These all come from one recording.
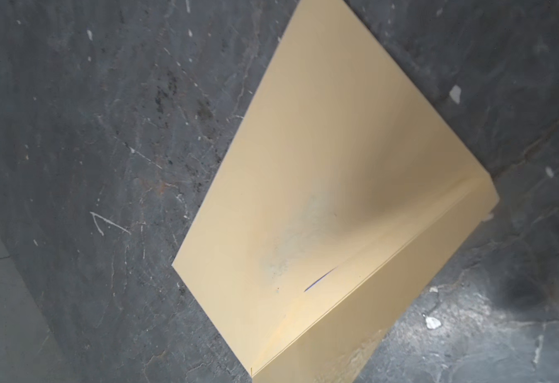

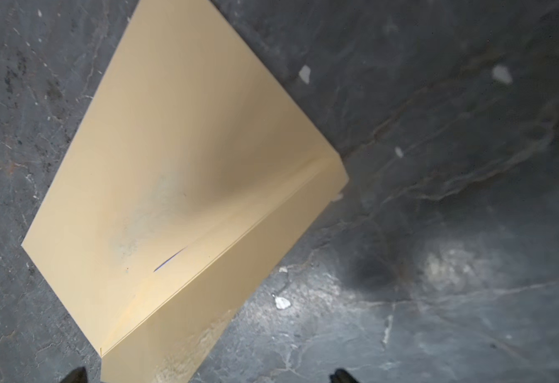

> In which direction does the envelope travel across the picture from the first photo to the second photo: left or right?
Left
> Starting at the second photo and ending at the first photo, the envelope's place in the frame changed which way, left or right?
Right
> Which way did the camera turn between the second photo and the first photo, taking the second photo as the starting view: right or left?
Left
